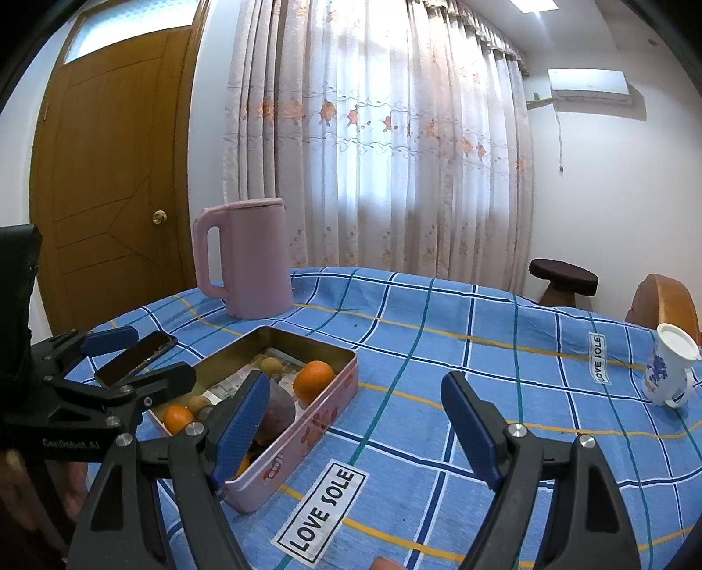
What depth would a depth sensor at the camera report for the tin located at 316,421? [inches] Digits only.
8.7
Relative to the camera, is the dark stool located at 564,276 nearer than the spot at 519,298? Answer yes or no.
No.
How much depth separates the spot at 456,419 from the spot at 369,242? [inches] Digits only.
49.4
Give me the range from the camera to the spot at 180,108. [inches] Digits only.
28.6
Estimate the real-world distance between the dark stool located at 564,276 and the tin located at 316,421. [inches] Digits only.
79.1
